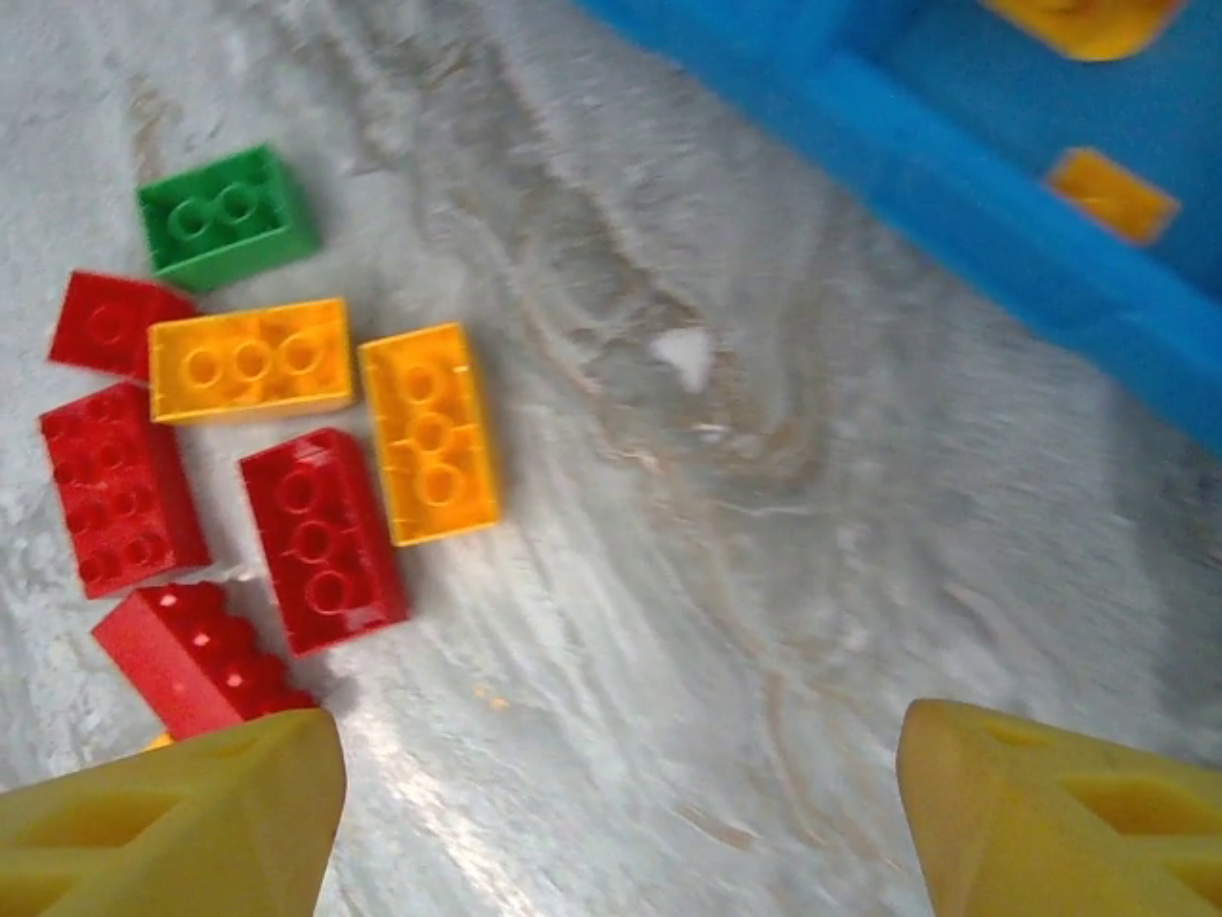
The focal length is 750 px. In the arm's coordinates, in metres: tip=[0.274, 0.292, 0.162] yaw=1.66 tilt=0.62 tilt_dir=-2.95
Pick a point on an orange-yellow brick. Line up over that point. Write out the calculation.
Orange-yellow brick: at (430, 434)
Where the gripper would land: (653, 650)
Gap right in the image ≈ -0.066 m
Gap up in the image ≈ 0.067 m
Image right, in the arm's axes = (cos(yaw), sin(yaw)) = (cos(1.66), sin(1.66)) = (-0.089, 0.996)
Image up, in the arm's axes = (-sin(yaw), cos(yaw)) = (-0.996, -0.089)
Move = gap right * image right + gap up * image up = -0.066 * (-0.089, 0.996) + 0.067 * (-0.996, -0.089) = (-0.061, -0.072) m
Goal = tip + move = (0.274, 0.292) + (-0.061, -0.072) = (0.213, 0.220) m
Distance to move = sqrt((-0.061)^2 + (-0.072)^2) = 0.094 m
Lined up to begin with (within 0.02 m)? 0.094 >= 0.02, so no
